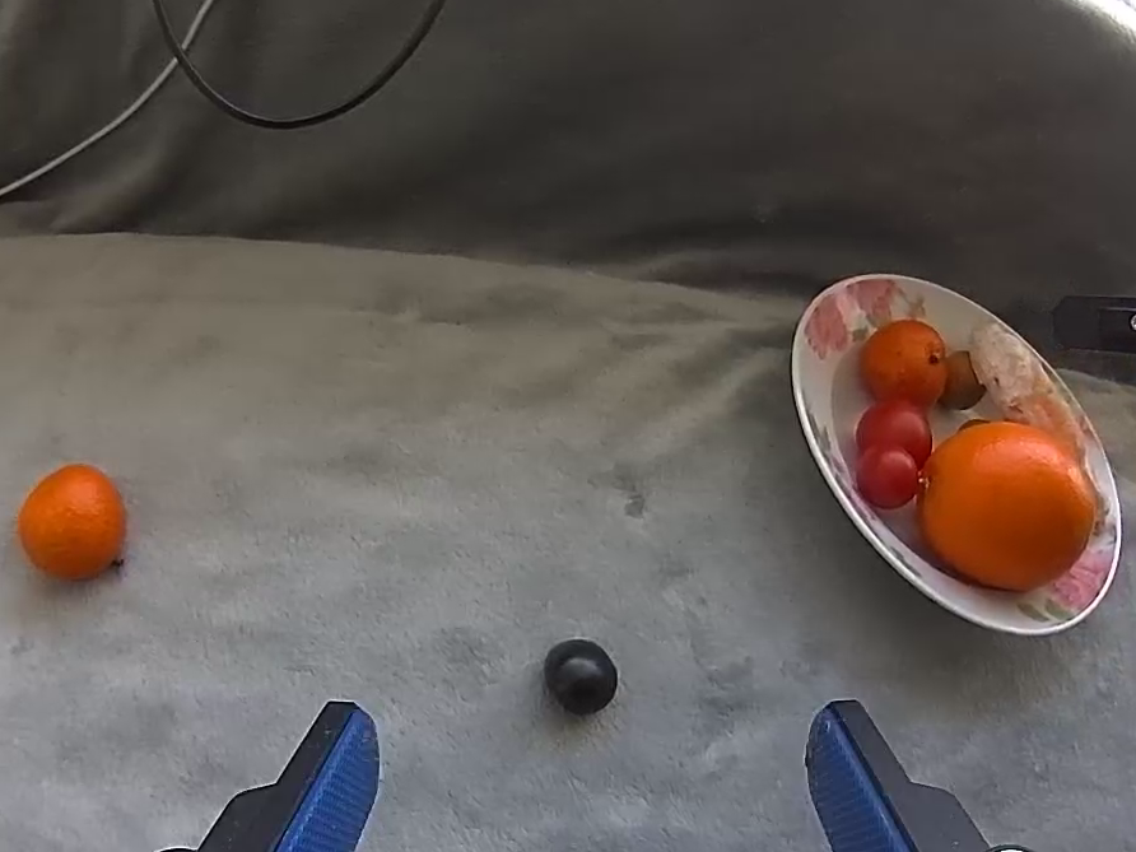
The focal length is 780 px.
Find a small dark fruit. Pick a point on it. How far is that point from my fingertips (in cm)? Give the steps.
Where the fingertips would meet: at (593, 711), depth ≈ 13.1 cm
Small dark fruit: at (581, 674), depth ≈ 22.9 cm
Forward = object depth - fingertip depth = 22.9 - 13.1 = 9.8 cm
Right of the fingertips ≈ -0.4 cm
Down from the fingertips ≈ 1.5 cm
Straight-line distance = √(forward² + right² + down²) = √(9.8² + (-0.4)² + 1.5²) = 9.9 cm
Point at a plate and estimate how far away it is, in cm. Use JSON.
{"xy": [819, 375], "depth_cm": 30.9}
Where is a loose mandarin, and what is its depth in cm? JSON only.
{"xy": [70, 522], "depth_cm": 19.8}
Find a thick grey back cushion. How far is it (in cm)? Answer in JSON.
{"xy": [609, 43], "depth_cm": 26.8}
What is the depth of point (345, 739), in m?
0.104
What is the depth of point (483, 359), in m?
0.296
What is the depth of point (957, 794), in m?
0.253
